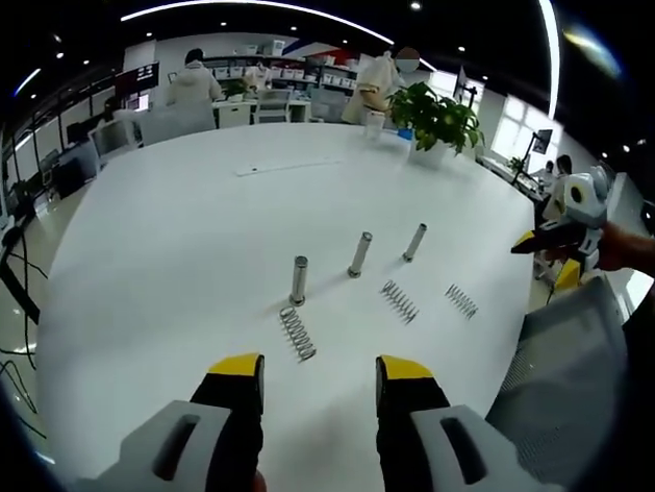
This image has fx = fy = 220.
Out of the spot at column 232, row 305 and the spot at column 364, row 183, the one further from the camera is the spot at column 364, row 183.
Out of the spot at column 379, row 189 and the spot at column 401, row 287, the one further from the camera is the spot at column 379, row 189.
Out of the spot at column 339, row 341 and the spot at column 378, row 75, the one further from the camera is the spot at column 378, row 75.
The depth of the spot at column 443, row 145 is 27.2 inches.
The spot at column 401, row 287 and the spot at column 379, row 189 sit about 11.3 inches from each other.
